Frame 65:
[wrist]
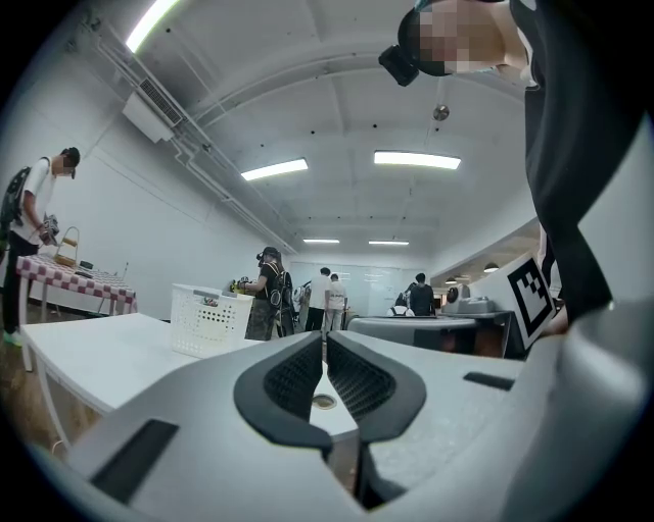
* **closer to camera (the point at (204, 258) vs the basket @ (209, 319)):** basket @ (209, 319)
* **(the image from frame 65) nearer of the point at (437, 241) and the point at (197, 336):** point at (197, 336)
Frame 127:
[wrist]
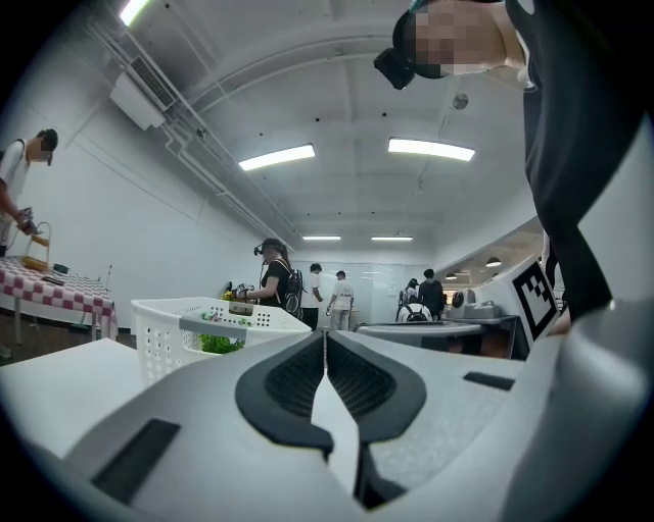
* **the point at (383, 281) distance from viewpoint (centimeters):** 496
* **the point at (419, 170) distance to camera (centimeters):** 270
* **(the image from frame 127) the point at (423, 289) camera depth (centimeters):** 266
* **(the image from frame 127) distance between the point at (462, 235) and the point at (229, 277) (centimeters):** 597
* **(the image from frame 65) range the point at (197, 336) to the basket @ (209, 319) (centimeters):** 7
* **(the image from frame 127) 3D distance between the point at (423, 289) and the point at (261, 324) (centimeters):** 307
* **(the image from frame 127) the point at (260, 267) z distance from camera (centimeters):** 452
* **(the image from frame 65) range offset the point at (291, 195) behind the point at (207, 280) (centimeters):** 110
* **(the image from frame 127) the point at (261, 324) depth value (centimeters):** 42
